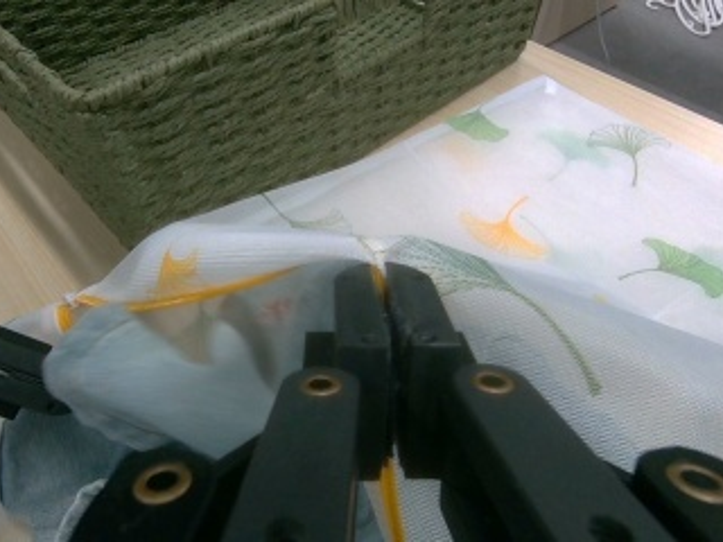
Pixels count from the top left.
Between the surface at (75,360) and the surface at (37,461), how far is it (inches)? roughly 4.6 in
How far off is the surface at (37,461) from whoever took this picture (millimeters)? Estimated at 211 mm.
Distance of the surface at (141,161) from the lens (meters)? It's roughly 0.230 m from the lens.
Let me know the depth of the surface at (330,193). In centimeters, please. It's roughly 33.4 cm from the lens.
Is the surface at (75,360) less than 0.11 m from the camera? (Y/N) N
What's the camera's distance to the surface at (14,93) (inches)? About 11.8 in.
